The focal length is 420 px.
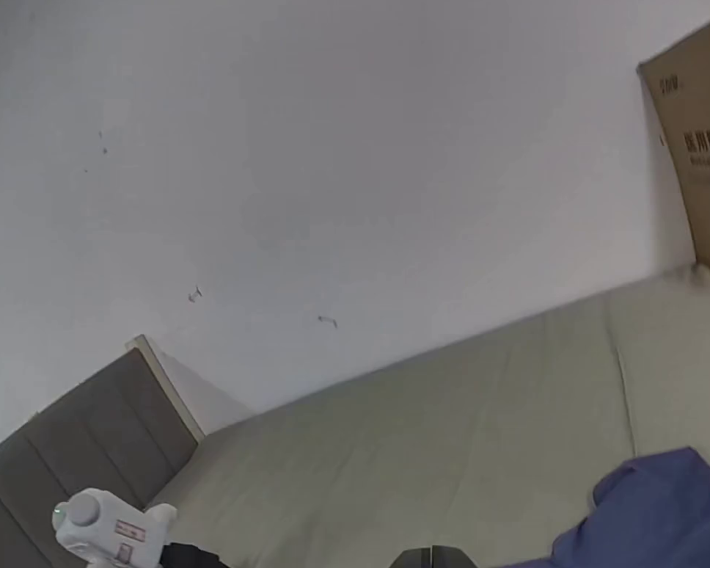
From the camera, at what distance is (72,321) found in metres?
1.326

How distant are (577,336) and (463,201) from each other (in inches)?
15.80

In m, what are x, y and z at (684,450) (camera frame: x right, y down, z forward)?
(0.338, 0.157, 0.309)

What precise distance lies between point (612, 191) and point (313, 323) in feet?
2.640

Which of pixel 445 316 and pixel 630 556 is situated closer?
pixel 630 556

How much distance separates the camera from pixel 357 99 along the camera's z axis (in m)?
0.936

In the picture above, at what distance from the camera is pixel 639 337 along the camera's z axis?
23.11 inches

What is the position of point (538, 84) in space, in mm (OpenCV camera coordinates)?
(384, -473, 827)

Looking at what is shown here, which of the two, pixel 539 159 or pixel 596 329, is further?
pixel 539 159

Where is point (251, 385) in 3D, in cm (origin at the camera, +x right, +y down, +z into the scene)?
(-31.0, 28.5, 117.9)

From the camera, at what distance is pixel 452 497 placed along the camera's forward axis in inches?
17.41

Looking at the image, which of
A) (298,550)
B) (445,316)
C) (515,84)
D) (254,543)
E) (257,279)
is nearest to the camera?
(298,550)

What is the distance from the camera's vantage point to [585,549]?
0.265 meters

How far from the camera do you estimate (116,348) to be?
50.87 inches

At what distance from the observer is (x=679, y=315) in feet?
1.931

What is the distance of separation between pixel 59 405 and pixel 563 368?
113.3 centimetres

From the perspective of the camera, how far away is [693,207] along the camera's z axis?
0.735 metres

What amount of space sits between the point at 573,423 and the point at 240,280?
89.5cm

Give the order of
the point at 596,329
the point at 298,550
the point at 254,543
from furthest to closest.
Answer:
the point at 596,329 → the point at 254,543 → the point at 298,550

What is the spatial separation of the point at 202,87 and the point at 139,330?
743 mm

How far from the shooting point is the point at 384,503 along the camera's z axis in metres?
0.491

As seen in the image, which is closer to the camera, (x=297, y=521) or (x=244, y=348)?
(x=297, y=521)

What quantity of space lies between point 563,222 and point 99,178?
1.314 m
